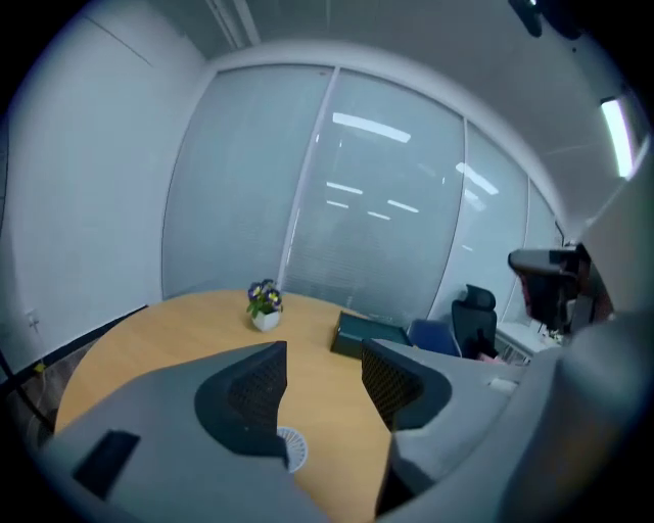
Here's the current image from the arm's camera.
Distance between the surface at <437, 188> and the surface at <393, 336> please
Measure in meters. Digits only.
1.013
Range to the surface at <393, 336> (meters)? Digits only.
0.459
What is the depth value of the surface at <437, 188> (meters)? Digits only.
0.868
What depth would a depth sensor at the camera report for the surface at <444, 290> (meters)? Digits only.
0.961
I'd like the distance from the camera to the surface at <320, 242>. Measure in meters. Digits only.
0.939
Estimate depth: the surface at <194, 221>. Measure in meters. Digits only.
0.914
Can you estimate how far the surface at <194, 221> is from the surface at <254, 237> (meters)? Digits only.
0.532
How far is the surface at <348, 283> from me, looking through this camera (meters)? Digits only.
0.972
